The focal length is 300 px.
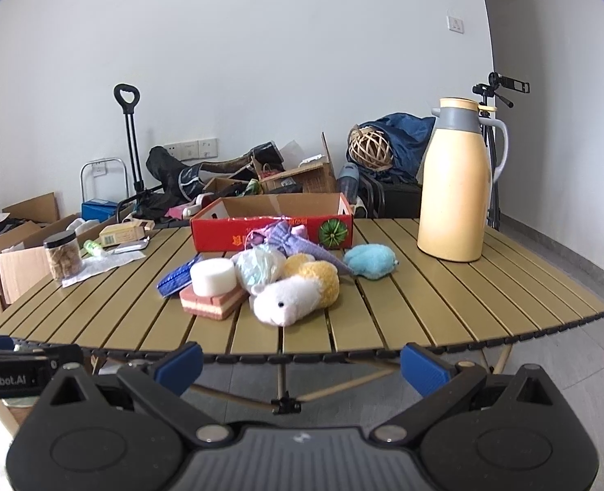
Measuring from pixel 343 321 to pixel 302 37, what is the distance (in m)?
1.284

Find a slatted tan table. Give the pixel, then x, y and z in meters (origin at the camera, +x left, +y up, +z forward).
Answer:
[444, 305], at (-0.204, -0.082, 0.395)

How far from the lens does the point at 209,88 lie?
118.6 centimetres

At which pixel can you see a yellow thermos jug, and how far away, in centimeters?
(457, 182), 48.9 centimeters

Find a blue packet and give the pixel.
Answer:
(178,279)

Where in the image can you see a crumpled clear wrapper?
(257, 266)

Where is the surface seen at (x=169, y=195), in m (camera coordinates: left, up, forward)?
(0.492, 0.192, 1.046)

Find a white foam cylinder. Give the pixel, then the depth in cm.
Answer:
[213, 276], 37.2 cm

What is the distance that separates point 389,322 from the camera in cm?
36.4

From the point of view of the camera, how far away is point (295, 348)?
322 millimetres

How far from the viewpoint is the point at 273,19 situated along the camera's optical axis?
3.583 feet

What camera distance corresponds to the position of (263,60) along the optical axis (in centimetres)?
116.0

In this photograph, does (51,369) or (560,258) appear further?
(560,258)

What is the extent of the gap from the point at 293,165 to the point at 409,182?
1.544 feet

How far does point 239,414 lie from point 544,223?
2609 mm

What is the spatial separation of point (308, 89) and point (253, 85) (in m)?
0.241

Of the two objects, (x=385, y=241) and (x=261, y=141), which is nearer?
(x=385, y=241)

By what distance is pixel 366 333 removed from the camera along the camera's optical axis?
34.4 centimetres

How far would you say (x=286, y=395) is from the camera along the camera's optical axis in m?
0.464

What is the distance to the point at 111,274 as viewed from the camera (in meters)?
0.532

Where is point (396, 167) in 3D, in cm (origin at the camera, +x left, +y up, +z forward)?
(-37.6, 31.7, 115.2)

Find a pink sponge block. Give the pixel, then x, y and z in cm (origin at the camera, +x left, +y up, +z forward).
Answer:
(212, 301), at (11.6, -7.1, 37.4)
